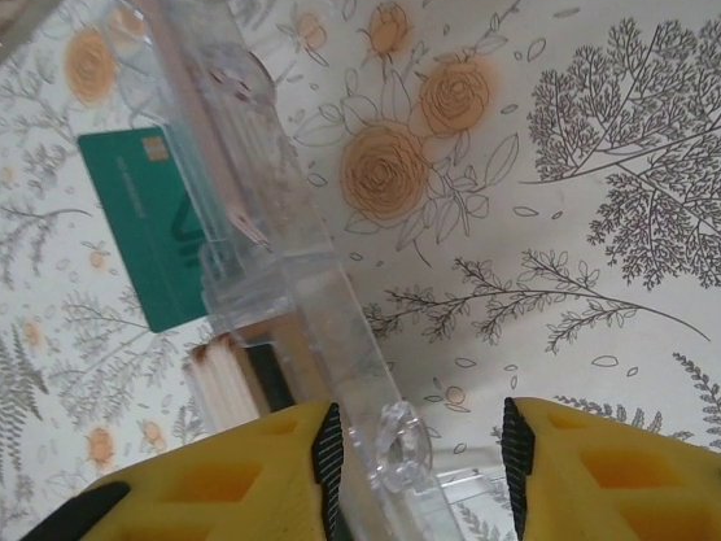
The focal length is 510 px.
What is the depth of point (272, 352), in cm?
12.8
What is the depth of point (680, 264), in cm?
16.6
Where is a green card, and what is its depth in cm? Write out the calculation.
Location: (134, 174)
Opposite edges: (118, 131), (192, 320)
Apparent size = √((192 - 118)² + (320 - 131)²) = 203 px
Real size ≈ 8.4 cm
Depth = focal length × real size / apparent size = 510 × 8.4 / 203 = 21.1 cm
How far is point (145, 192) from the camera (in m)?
0.20
